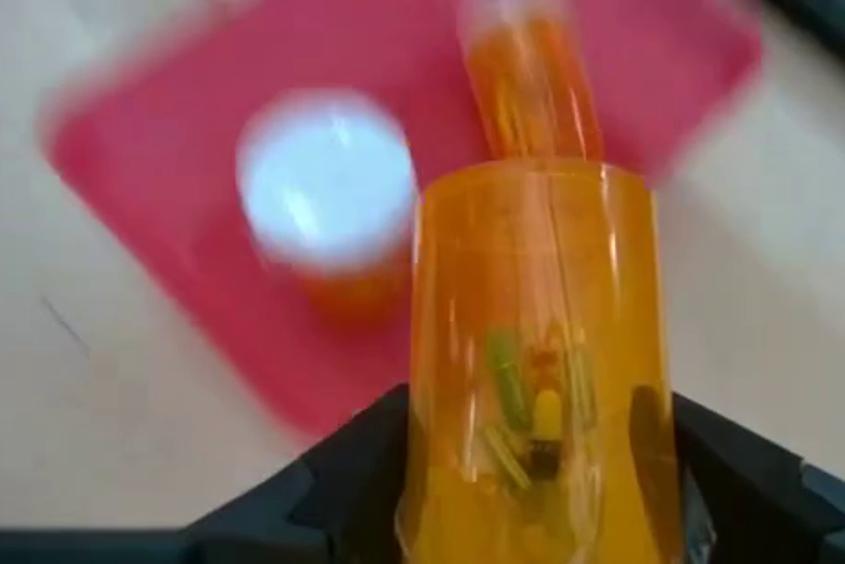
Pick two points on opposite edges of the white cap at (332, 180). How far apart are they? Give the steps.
True span ≈ 4.5 cm
Edge pixels: (238, 180), (415, 180)
Span in pixels = 415 − 238 = 177 px
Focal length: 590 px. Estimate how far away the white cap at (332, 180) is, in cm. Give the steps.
Distance = focal length × true span / span in pixels = 590 × 4.5 / 177 = 15.0 cm
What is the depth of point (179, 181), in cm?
20.3
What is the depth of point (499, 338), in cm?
8.3
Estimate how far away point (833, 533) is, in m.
0.060
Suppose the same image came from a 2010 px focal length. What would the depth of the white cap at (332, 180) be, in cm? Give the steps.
Distance = focal length × true span / span in pixels = 2010 × 4.5 / 177 = 51.1 cm
